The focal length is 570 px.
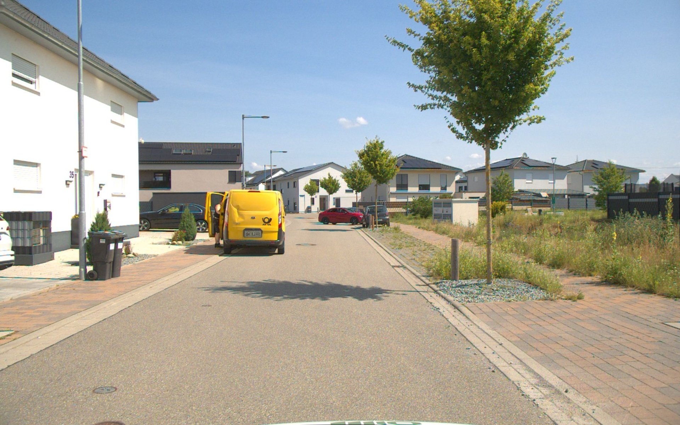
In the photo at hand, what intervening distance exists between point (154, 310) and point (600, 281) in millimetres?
8245

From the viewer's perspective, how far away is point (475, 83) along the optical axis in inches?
404

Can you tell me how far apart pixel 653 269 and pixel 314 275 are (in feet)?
22.8

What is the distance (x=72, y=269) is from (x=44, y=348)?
8.14m

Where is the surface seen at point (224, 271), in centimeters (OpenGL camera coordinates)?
(-295, -145, -1390)

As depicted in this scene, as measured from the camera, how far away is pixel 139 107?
24.7 meters

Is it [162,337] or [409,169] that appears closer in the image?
[162,337]

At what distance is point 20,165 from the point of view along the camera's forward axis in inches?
604

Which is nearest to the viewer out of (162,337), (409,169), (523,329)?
(162,337)

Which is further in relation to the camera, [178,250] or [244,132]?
[244,132]

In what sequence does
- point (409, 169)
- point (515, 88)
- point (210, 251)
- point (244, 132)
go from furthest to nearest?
point (409, 169) > point (244, 132) > point (210, 251) > point (515, 88)

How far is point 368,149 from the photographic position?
1410 inches

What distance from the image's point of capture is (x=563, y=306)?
28.5ft

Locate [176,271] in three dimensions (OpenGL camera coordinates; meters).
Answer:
(-3.98, -1.40, -13.46)

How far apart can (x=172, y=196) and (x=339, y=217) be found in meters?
27.4

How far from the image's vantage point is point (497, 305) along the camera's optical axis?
9.02 metres

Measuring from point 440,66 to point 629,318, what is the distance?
16.3 feet

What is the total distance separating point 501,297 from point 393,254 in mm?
9366

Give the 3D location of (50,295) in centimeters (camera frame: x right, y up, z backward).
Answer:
(-502, -140, -971)

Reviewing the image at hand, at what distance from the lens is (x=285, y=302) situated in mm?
9312

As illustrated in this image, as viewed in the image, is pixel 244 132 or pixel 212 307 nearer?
pixel 212 307

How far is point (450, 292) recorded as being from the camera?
10.4 metres

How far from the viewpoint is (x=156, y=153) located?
7097 cm
